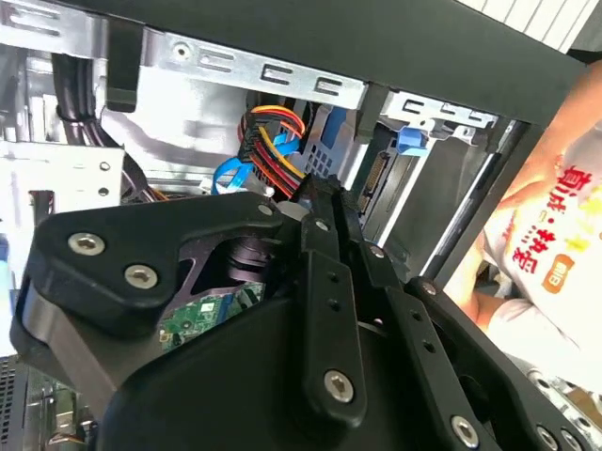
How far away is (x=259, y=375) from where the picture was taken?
0.066m

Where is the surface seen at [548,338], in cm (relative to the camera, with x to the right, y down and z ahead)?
(46.2, 21.3, 68.2)

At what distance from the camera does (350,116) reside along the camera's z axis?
206 mm

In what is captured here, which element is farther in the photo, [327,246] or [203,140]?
[203,140]

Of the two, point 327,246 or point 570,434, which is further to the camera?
point 327,246

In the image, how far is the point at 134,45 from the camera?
0.105 metres

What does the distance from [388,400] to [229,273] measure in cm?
5.7

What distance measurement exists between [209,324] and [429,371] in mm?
378

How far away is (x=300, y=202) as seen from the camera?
146 millimetres

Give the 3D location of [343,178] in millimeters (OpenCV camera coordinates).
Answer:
(25, -25, 208)

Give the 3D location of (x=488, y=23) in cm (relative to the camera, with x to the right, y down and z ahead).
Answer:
(7.8, -8.3, 15.3)

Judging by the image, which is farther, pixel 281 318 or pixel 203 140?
pixel 203 140

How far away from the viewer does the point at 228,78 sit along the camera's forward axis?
0.122 metres

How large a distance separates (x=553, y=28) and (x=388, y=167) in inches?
14.84

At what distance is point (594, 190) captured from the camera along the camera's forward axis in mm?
637

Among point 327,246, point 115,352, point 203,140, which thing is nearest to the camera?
point 115,352

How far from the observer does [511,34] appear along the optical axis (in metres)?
0.161

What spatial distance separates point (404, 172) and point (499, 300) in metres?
0.674

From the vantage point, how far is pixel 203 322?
0.415 meters

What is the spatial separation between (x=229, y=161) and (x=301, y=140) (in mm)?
64

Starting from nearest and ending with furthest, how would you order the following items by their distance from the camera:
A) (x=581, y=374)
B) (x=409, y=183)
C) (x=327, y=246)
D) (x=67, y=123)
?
(x=327, y=246) < (x=67, y=123) < (x=409, y=183) < (x=581, y=374)

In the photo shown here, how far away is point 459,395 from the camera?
7.3 centimetres

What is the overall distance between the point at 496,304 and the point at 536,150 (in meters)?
0.396
